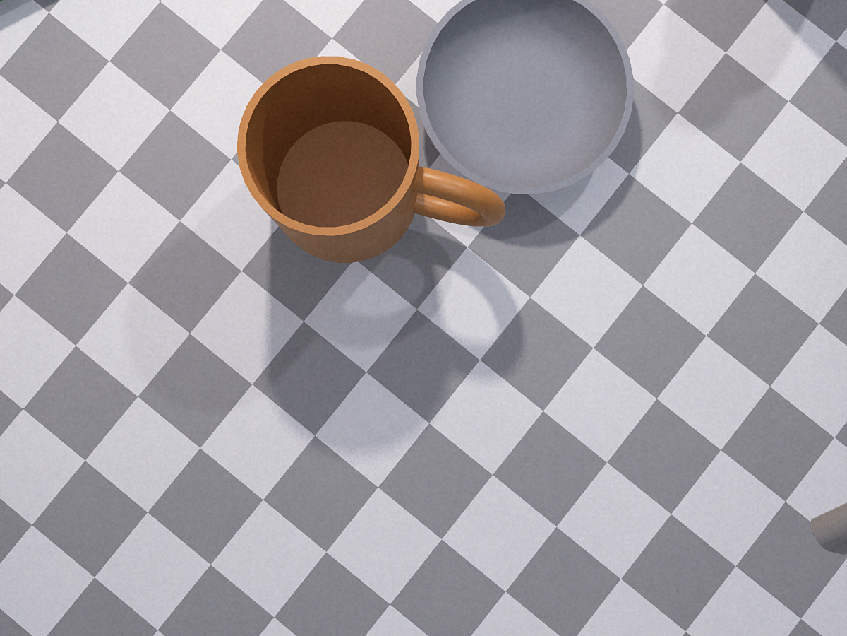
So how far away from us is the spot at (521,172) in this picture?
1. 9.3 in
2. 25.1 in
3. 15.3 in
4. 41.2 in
3. 15.3 in
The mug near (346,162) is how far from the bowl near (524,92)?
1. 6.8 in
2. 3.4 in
2. 3.4 in
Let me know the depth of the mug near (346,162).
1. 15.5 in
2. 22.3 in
1. 15.5 in
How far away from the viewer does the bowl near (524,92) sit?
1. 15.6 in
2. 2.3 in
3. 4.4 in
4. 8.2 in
1. 15.6 in
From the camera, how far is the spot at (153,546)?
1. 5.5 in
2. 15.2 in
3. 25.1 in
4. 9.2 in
2. 15.2 in
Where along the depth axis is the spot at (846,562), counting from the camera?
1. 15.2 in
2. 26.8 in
1. 15.2 in
